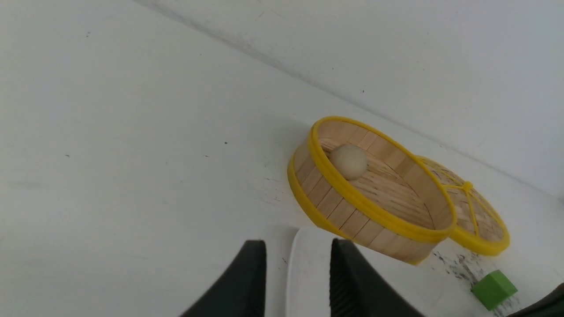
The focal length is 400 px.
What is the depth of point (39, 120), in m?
0.379
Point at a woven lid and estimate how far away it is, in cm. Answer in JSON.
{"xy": [480, 234], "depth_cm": 63.3}
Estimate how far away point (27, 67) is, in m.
0.429
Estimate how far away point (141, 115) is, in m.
0.465
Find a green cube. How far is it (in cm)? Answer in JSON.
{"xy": [494, 289], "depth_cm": 51.4}
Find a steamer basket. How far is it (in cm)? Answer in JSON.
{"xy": [396, 218], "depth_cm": 44.0}
